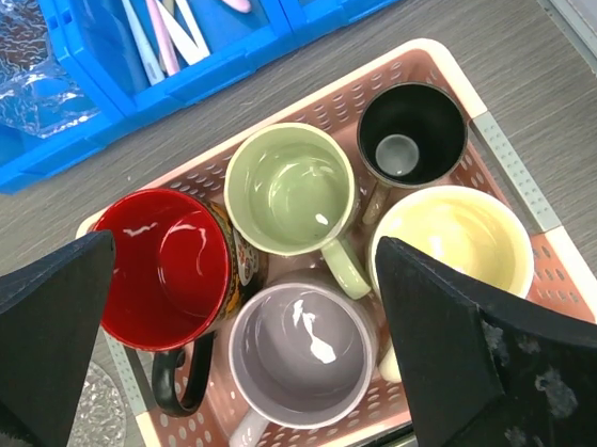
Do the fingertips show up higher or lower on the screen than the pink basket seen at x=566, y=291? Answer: higher
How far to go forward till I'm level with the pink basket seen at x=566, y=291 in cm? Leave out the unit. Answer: 4.6
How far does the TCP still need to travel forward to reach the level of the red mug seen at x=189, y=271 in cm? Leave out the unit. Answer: 11.8
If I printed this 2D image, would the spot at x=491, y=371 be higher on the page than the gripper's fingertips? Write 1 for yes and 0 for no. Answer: 0
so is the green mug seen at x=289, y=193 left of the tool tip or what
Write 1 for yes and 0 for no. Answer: 0
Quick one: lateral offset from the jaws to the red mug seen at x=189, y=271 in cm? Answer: 4.9 to the left
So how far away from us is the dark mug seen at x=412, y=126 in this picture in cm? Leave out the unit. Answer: 34.5
